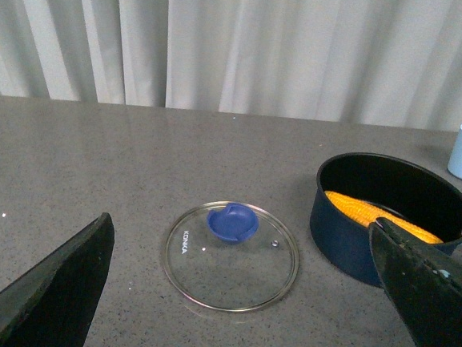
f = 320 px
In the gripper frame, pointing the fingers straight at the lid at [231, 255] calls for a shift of 0.8 in right and 9.1 in down.
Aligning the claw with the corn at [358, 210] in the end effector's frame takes 6.7 in right and 6.9 in down.
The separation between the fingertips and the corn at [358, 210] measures 13.0 in.
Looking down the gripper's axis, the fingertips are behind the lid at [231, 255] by 8.1 in.
